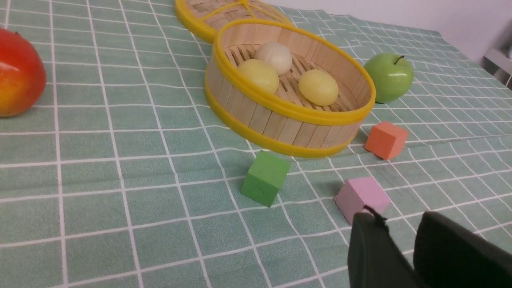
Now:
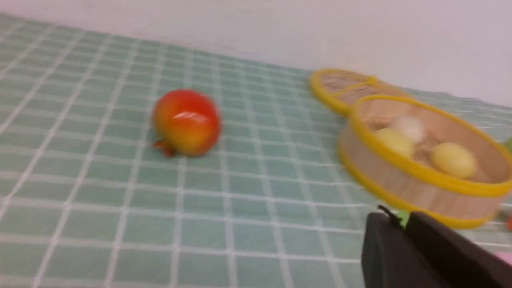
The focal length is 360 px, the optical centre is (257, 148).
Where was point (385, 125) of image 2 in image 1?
[253, 53]
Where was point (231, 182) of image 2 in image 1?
[65, 145]
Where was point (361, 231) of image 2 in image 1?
[223, 179]
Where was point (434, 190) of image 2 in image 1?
[296, 125]
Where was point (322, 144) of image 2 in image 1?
[186, 81]
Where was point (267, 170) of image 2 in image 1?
[114, 123]
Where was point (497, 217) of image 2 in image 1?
[355, 138]
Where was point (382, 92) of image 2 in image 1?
[253, 14]
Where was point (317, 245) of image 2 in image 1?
[173, 205]
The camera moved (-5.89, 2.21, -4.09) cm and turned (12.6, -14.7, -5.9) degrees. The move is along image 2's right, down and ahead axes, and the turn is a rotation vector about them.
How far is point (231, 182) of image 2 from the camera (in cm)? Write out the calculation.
In image 1: (65, 145)
Lens distortion: small
Corrected for the turn = (65, 145) rotated by (-12.6, 14.7, 5.9) degrees = (167, 208)
Shift in x = 167 - 231 = -64 px
Pixels from centre = 167 - 257 = -90 px
Depth = (focal length * move right - pixels from centre * move ahead) / shift = (360 * (-5.89) - (-90) * (-4.09)) / (-64) = (-2120.4 - 368.1) / (-64) = -2488.5 / (-64) = 38.9 cm
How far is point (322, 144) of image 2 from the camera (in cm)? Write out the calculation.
In image 1: (186, 81)
Lens distortion: small
Corrected for the turn = (186, 81) rotated by (-12.6, 14.7, 5.9) degrees = (283, 160)
Shift in x = 283 - 322 = -39 px
Pixels from centre = 283 - 257 = 26 px
Depth = (focal length * move right - pixels from centre * move ahead) / shift = (360 * (-5.89) - 26 * (-4.09)) / (-39) = (-2120.4 - (-106.34)) / (-39) = -2014.06 / (-39) = 51.6 cm
